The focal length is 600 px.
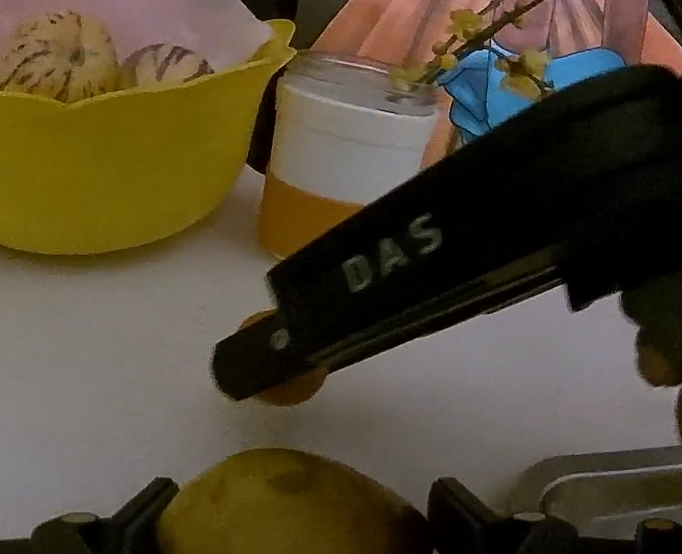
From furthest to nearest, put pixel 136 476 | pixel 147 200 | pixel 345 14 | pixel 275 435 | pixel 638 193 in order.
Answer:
1. pixel 345 14
2. pixel 147 200
3. pixel 275 435
4. pixel 136 476
5. pixel 638 193

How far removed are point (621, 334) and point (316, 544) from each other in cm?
28.9

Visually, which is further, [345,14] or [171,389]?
[345,14]

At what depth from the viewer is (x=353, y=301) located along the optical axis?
107 millimetres

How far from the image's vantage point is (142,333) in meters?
0.236

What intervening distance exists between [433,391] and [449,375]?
0.017 meters

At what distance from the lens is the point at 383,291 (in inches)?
4.08

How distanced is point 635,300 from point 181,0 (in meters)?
0.274

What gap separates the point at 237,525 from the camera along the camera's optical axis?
0.110 metres

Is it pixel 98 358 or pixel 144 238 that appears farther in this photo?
pixel 144 238

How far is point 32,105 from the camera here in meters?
0.191

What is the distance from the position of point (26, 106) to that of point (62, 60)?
0.023 metres

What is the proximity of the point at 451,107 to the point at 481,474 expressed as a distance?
1.727 ft

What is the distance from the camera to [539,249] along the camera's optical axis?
0.091 m

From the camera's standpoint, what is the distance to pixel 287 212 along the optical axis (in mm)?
302

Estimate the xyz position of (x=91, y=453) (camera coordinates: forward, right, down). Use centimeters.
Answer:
(17.3, -8.0, 5.5)

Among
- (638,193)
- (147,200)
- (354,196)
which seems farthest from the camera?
(354,196)

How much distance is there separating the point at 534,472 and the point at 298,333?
4.82 inches

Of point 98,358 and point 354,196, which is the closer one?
point 98,358

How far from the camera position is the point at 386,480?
193 millimetres

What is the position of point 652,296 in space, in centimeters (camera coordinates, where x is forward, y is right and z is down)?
(12.1, 7.0, 0.3)

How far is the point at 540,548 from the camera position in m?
0.085

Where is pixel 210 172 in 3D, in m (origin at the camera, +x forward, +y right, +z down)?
(0.275, -0.061, -0.050)
